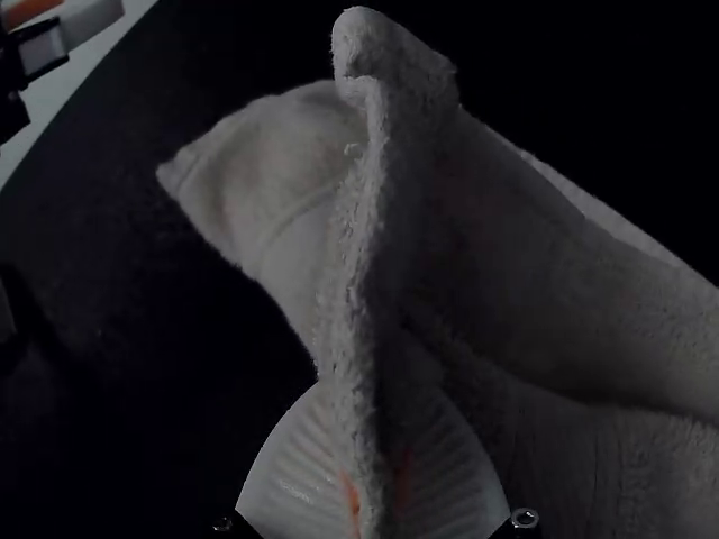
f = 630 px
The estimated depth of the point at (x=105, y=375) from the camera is 0.287 metres.
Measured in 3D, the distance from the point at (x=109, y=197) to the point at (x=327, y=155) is 0.187 metres.
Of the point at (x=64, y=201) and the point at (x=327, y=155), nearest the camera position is the point at (x=327, y=155).
